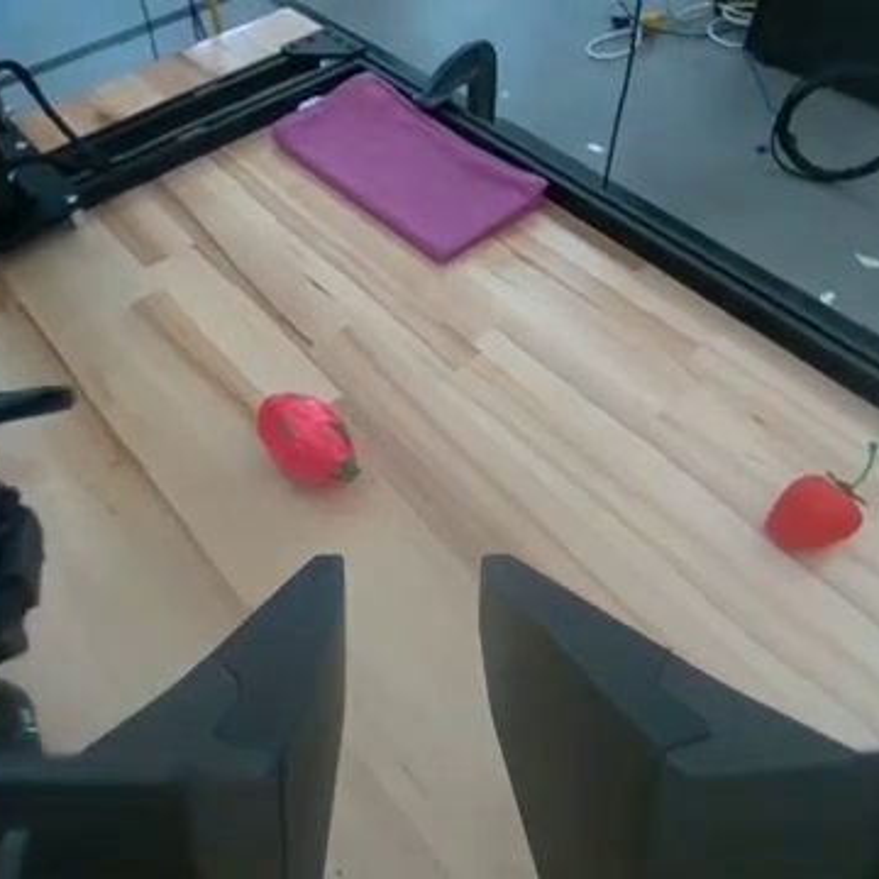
### The small red pepper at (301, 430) or the purple cloth at (406, 169): which is more compact in the real world? Return JSON.
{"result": "small red pepper"}

### Given the red strawberry at (819, 516), is the purple cloth at (406, 169) left or right of it in the image? Return JSON.
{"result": "left"}

### To reach where the purple cloth at (406, 169) sits, must the red strawberry at (819, 516) move closer to the camera or farther from the camera? Return JSON.
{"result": "farther"}

### In the wrist camera image, does the small red pepper need to be moved right or left to be at the red strawberry at (819, 516)? Return JSON.
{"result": "right"}

### The purple cloth at (406, 169) remains still. In the picture, must the red strawberry at (819, 516) travel down or up to get to it? Return JSON.
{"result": "up"}

